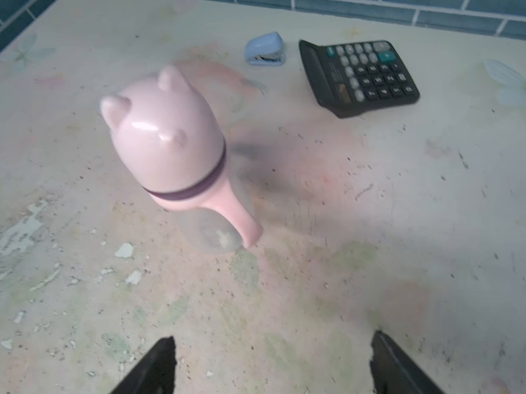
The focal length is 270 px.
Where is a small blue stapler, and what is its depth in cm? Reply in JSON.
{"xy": [265, 50], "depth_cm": 41.5}
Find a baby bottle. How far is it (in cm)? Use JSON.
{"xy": [169, 143], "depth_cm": 15.9}
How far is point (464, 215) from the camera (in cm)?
29.4
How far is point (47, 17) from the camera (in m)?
0.581
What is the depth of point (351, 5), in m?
0.476
